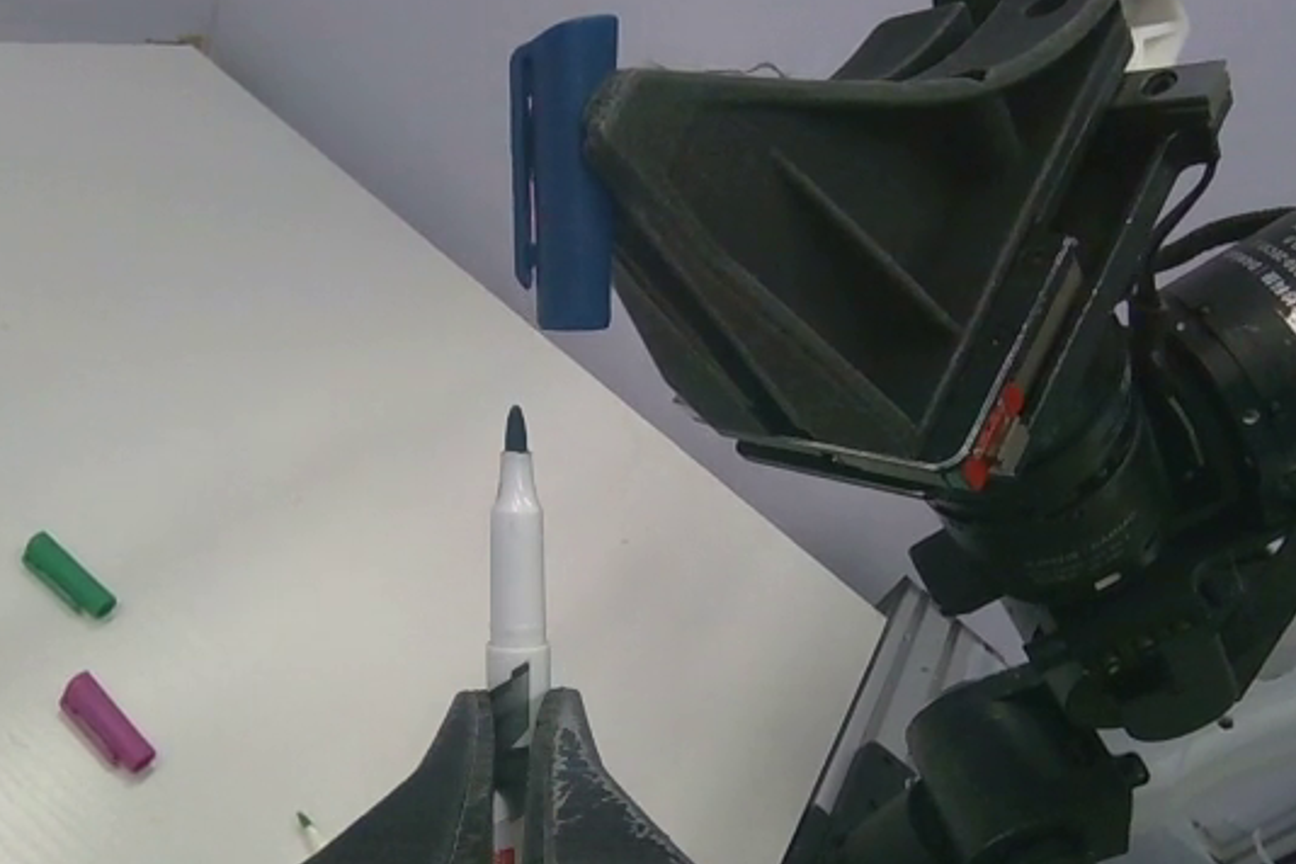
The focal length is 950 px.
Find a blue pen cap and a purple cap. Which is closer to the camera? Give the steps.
Blue pen cap: at (559, 69), depth ≈ 12.6 cm
Purple cap: at (108, 726), depth ≈ 33.8 cm
Compare the depths: 12.6 < 33.8
Closer to the camera: blue pen cap
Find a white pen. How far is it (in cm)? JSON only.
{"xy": [518, 566], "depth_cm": 14.0}
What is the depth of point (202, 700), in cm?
37.3
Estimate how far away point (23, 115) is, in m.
0.584
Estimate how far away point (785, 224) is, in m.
0.149
